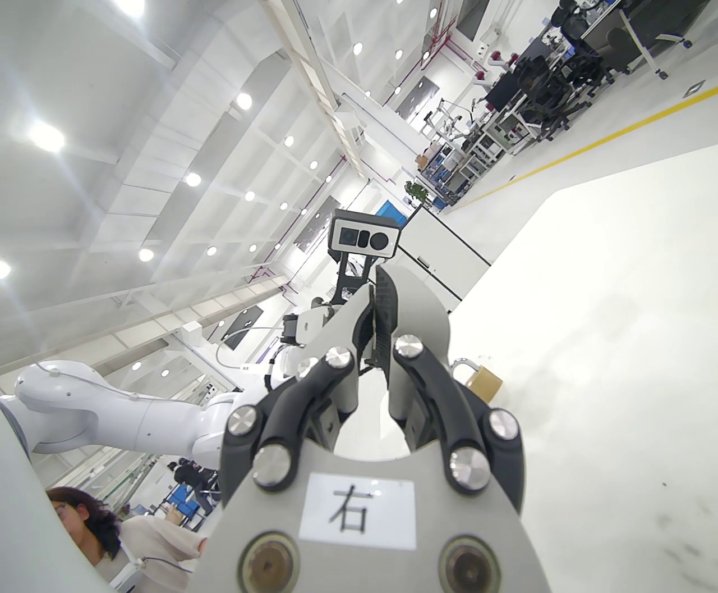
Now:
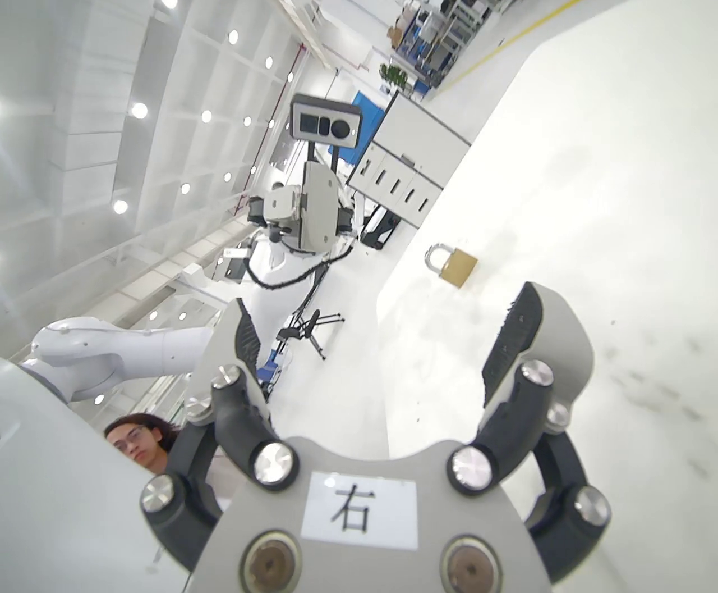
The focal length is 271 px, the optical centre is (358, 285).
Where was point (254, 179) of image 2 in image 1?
[276, 254]
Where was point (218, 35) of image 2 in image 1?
[277, 137]
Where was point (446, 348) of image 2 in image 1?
hidden
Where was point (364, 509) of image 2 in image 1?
on the gripper
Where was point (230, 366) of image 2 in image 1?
moved
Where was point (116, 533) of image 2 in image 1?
out of view
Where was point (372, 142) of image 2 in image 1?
hidden
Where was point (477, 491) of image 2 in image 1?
on the gripper
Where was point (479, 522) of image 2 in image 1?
on the gripper
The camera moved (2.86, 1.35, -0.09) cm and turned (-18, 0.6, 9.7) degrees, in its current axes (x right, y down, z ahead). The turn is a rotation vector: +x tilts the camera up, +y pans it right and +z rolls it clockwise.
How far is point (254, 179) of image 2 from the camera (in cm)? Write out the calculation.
In image 1: (276, 254)
Lens distortion: small
With the camera's turn undone = (276, 254) rotated by (18, -0.6, -9.7) degrees = (254, 178)
Parallax in y = 178 - 179 = -1 px, too small to triangulate
Depth by eye ≈ 566.3 cm
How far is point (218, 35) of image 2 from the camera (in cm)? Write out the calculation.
In image 1: (277, 137)
Lens distortion: too large to triangulate
Depth by eye ≈ 338.7 cm
